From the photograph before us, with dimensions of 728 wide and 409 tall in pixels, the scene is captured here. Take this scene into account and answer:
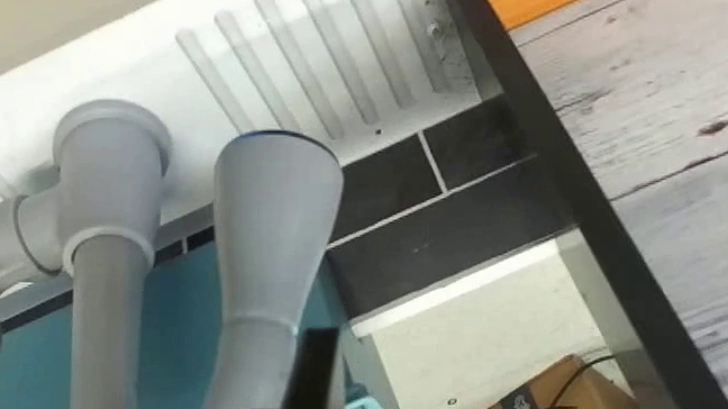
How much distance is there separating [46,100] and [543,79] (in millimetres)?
205

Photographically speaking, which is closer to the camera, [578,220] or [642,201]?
[578,220]

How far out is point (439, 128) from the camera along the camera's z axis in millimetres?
394

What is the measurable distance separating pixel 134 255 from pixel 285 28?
11.1 cm

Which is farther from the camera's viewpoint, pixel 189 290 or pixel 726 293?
pixel 189 290

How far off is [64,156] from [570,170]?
0.215 m

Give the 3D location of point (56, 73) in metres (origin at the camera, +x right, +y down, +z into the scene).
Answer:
(-0.123, -0.052, 0.348)

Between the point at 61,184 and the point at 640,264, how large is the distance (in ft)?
0.777

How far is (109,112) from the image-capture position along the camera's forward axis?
360mm

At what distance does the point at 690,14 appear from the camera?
0.334 meters

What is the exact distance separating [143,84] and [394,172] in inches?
4.54

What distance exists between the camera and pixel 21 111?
35.8 centimetres

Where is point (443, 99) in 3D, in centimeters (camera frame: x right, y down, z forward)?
(3.7, -4.9, 38.7)

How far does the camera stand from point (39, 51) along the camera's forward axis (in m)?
0.346

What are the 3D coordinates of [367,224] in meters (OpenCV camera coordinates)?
(0.002, 0.009, 0.370)

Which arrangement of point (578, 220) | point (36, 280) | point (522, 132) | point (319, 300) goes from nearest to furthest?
1. point (578, 220)
2. point (522, 132)
3. point (319, 300)
4. point (36, 280)

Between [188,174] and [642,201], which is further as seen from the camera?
[188,174]

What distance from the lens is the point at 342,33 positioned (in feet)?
1.164

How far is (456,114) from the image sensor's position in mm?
395

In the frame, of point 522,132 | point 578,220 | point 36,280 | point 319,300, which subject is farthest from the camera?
point 36,280

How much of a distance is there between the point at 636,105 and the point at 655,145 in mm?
23

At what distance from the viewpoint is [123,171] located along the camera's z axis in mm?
350

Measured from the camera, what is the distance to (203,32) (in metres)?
0.345
